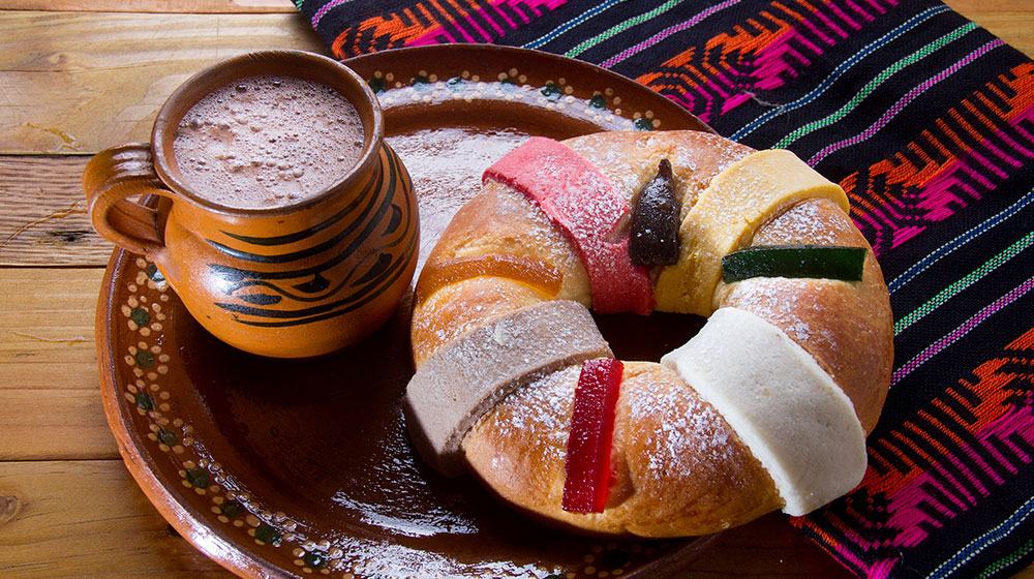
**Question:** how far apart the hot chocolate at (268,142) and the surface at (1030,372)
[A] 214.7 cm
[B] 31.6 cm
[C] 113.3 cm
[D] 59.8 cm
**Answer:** [B] 31.6 cm

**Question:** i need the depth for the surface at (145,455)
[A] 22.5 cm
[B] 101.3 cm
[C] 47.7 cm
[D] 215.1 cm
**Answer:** [C] 47.7 cm

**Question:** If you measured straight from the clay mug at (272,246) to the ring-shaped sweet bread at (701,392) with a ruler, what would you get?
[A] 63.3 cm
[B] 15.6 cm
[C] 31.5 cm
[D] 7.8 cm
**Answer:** [B] 15.6 cm

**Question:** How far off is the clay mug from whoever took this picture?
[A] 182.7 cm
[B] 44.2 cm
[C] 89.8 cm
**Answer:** [B] 44.2 cm

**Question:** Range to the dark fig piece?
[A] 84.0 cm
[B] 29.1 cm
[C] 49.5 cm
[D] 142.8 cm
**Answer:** [C] 49.5 cm

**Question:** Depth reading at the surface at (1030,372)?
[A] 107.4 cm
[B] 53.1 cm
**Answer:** [B] 53.1 cm

